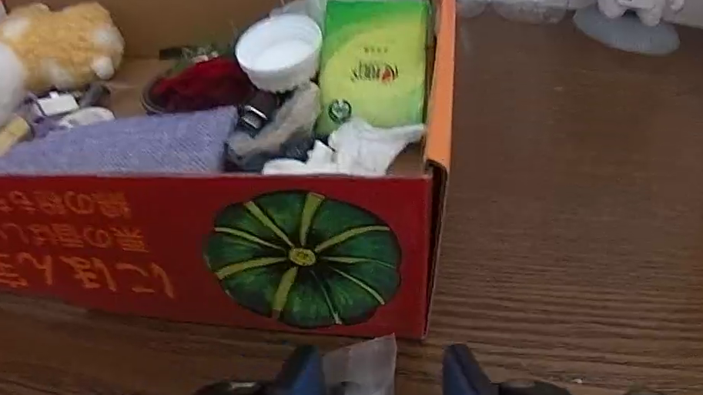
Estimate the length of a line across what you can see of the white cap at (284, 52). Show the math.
True span ≈ 3.9 cm
Endpoints: (241, 67), (321, 40)
Span in the image = √((321 - 241)² + (67 - 40)²) = 84 px
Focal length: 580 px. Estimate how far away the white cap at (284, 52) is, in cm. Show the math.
Depth = focal length × true span / span in the image = 580 × 3.9 / 84 = 26.9 cm
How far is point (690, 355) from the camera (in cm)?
17.7
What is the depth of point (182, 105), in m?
0.268
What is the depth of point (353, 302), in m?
0.174
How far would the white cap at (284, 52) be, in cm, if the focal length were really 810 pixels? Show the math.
Depth = focal length × true span / span in the image = 810 × 3.9 / 84 = 37.6 cm
